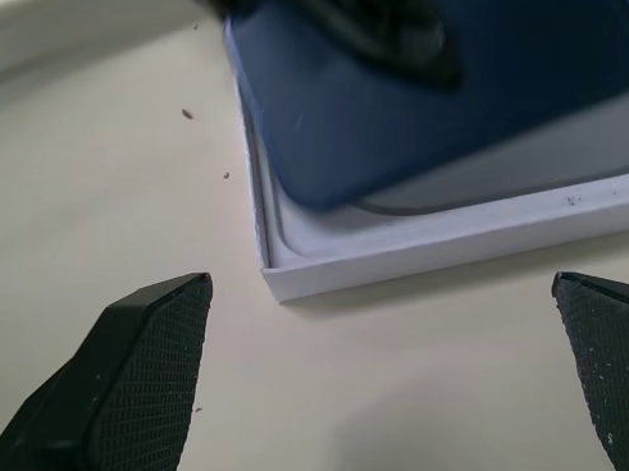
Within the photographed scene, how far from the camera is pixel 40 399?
0.062m

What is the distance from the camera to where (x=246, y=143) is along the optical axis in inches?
6.92

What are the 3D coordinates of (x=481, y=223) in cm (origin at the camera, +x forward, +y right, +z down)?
(15.4, 5.1, -0.4)

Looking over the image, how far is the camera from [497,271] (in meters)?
0.154

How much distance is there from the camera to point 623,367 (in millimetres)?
76

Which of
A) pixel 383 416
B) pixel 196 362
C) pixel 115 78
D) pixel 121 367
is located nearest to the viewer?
pixel 121 367

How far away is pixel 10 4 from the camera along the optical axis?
284 mm

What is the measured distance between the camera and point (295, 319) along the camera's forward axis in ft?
0.521

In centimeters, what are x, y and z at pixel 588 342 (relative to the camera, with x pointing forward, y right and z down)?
(8.7, 4.9, 1.9)

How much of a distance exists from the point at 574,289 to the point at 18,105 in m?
0.248

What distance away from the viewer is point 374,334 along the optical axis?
151 millimetres

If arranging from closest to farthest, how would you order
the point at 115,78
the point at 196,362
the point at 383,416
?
the point at 196,362 → the point at 383,416 → the point at 115,78

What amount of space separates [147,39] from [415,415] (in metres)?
0.211

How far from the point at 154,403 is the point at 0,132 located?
211mm

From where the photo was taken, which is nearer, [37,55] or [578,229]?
[578,229]

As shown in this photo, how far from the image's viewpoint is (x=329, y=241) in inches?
6.46

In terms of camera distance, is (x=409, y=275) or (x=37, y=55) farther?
(x=37, y=55)

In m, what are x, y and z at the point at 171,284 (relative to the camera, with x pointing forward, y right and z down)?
(0.091, -0.025, 0.009)

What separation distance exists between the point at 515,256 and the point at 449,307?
2.7 centimetres

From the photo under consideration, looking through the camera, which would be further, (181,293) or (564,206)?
(564,206)

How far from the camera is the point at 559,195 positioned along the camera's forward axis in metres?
0.156

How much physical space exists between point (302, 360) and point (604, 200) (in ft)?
0.341

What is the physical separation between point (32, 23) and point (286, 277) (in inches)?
8.60
